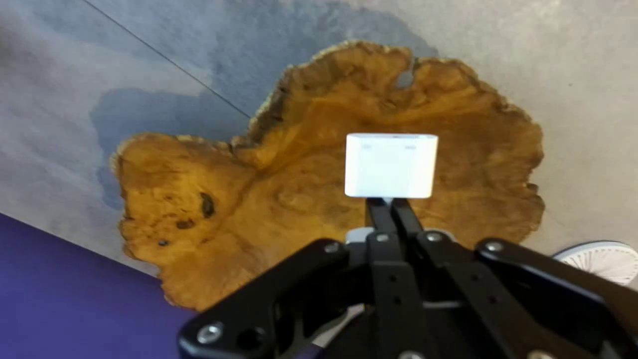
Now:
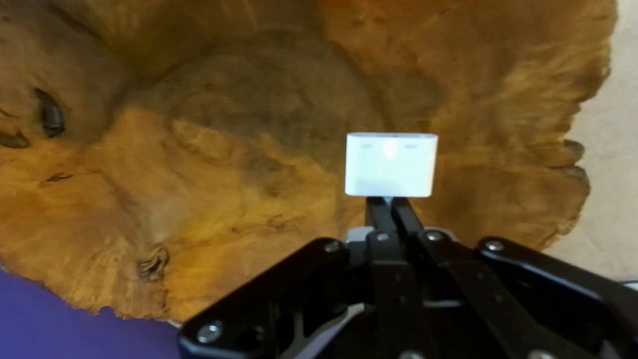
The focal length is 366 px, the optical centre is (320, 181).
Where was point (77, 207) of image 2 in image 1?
[215, 256]
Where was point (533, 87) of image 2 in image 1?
[505, 161]
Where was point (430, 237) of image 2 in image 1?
on the gripper
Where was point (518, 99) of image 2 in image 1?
[498, 166]
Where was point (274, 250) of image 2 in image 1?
hidden
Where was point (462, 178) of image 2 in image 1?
[469, 204]
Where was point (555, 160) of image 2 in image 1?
[523, 194]
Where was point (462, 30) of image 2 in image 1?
[462, 136]
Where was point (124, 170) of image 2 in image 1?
[245, 227]
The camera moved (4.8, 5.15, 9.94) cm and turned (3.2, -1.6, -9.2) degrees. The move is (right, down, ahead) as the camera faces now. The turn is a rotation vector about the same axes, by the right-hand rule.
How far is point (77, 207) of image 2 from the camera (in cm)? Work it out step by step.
Match in image 1: (215, 256)
Lens distortion: small
With the camera's turn undone = (215, 256) rotated by (-3.2, 1.6, 9.2) degrees = (212, 260)
Shift in x = 212 - 77 = 135 px
Pixels from centre = 212 - 320 = -108 px
Depth = (focal length · move right - pixels from centre · move ahead) / shift = (366 · 4.8 - (-108) · 9.94) / 135 = (1756.8 - (-1073.52)) / 135 = 2830.32 / 135 = 21.0 cm
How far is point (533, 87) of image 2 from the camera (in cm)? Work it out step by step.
Match in image 1: (505, 161)
Lens distortion: small
With the camera's turn undone = (505, 161) rotated by (-3.2, 1.6, 9.2) degrees = (517, 212)
Shift in y = 212 - 87 = 125 px
Pixels from centre = 212 - 181 = 31 px
Depth = (focal length · move down - pixels from centre · move ahead) / shift = (366 · 5.15 - 31 · 9.94) / 125 = (1884.9 - 308.14) / 125 = 1576.76 / 125 = 12.6 cm
